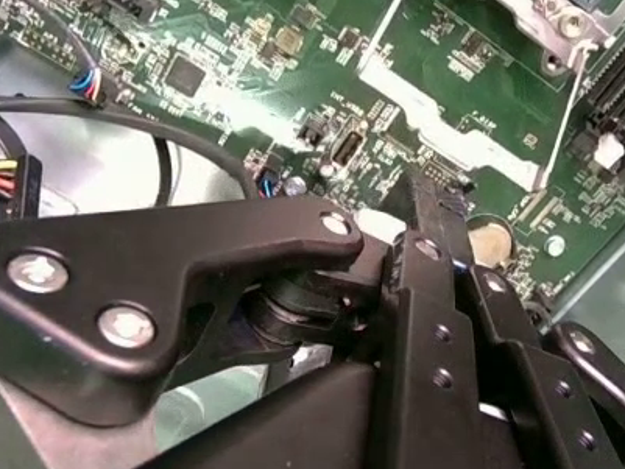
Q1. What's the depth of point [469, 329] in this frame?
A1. About 9.9 cm.

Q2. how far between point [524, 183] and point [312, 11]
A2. It's about 9.6 cm.

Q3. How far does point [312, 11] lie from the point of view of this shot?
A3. Roughly 20.2 cm.

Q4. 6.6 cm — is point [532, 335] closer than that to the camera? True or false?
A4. False.

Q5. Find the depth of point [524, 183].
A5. 21.9 cm from the camera.

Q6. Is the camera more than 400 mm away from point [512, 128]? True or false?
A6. False.

